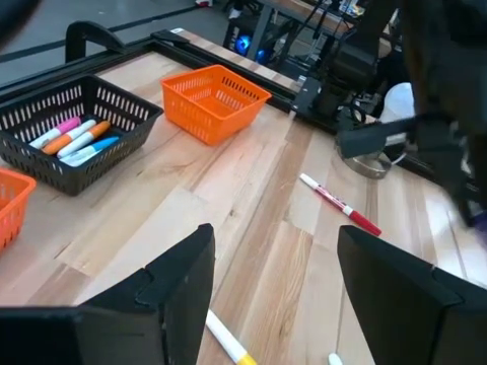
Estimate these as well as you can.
What's the remaining forward stroke to the white-capped marker at pixel (234,350) (cm)? Digits only. Answer: 10.3
How far apart sideways are the gripper tips and the red marker at pixel (354,216), and in what direction (cm)? Digits only. Count left as positive. Answer: -13.2
Which horizontal and vertical shift centers the end effector on the black basket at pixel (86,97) (cm)? Digits only. Positive means left and up. Answer: (21.8, 1.9)
Where does the white-capped marker at pixel (234,350) lie vertically with respect to the gripper's line of approach, according to the wrist camera (cm)? Digits only. Positive means up. Answer: -15.6
Where is the white-capped marker at pixel (234,350) left-right relative to the gripper fingers, and how far (cm)? Digits only. Positive means left. Answer: 2.2
